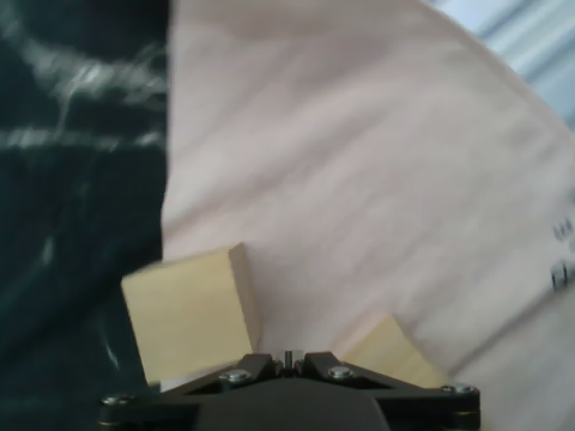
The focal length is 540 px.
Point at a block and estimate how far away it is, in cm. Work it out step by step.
Location: (194, 319)
Opposite edges: (133, 329), (253, 299)
Apparent size = sqrt((253 - 133)**2 + (329 - 299)**2) = 124 px
Physical size ~ 6.9 cm
Depth = focal length * physical size / apparent size = 540 * 6.9 / 124 = 30.0 cm
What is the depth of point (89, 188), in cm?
35.3
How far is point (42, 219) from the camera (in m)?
0.35
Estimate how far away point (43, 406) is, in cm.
35.9
